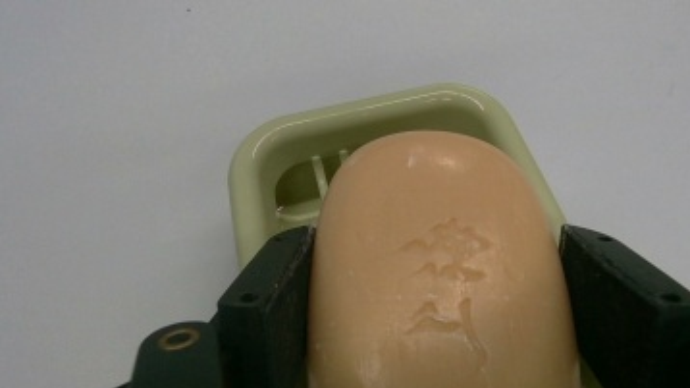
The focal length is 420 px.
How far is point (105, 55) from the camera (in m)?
0.175
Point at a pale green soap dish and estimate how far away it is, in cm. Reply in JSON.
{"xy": [291, 153], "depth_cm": 12.5}
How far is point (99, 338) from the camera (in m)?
0.126
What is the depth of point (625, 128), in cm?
16.3
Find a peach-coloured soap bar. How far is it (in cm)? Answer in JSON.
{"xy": [446, 381], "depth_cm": 7.0}
